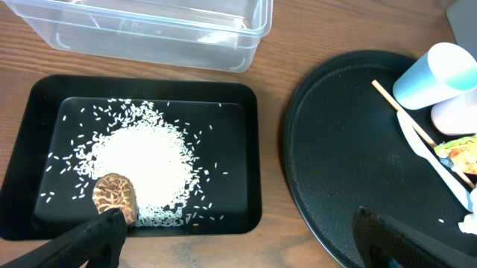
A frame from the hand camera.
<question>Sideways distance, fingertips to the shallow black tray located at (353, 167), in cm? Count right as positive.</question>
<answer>+16.1</answer>
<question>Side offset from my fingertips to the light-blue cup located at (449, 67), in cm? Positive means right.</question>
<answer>+30.4</answer>
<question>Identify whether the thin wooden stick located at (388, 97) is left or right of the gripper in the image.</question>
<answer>right</answer>
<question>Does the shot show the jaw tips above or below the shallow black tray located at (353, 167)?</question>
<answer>below</answer>
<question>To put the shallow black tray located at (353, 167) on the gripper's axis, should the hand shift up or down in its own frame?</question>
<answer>down</answer>
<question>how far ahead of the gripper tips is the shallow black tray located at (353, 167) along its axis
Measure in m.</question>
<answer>0.218</answer>
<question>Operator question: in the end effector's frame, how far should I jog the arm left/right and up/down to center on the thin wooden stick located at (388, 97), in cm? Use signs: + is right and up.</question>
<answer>+23.8, -4.4</answer>
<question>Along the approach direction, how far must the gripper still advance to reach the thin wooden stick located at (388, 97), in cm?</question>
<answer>30.3</answer>
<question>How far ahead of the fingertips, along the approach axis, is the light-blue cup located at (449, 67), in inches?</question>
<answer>11.2</answer>
